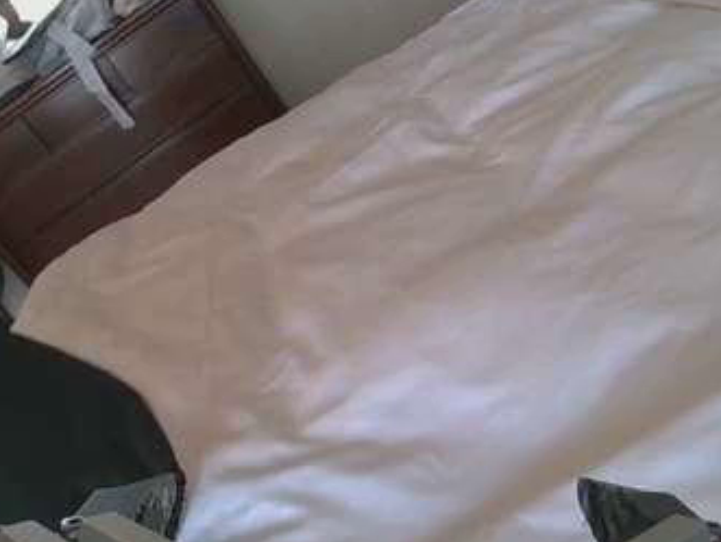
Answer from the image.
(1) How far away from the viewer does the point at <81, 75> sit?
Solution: 284.2 centimetres.
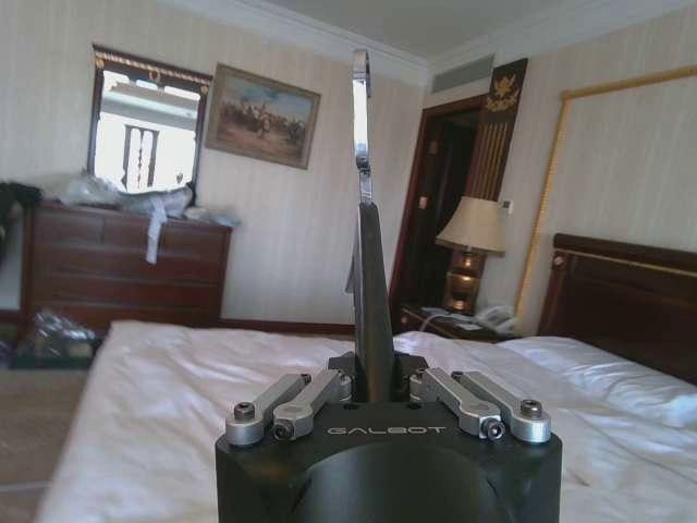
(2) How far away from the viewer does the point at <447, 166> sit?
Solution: 384.1 centimetres.
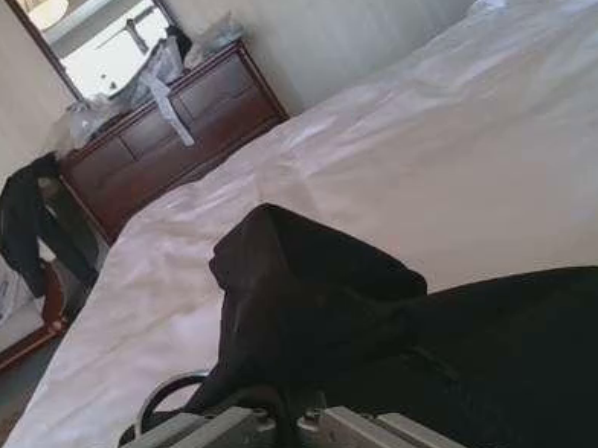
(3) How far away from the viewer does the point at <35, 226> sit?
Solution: 268.7 centimetres.
